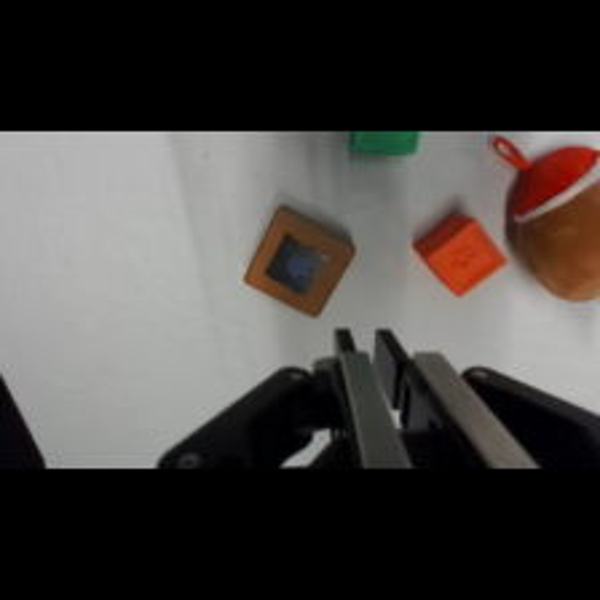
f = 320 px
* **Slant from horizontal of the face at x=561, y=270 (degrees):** 47
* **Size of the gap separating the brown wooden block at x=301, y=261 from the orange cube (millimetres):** 63
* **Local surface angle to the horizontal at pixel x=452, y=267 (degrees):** 2
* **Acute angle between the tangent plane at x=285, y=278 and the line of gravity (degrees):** 89
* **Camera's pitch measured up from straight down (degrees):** 20
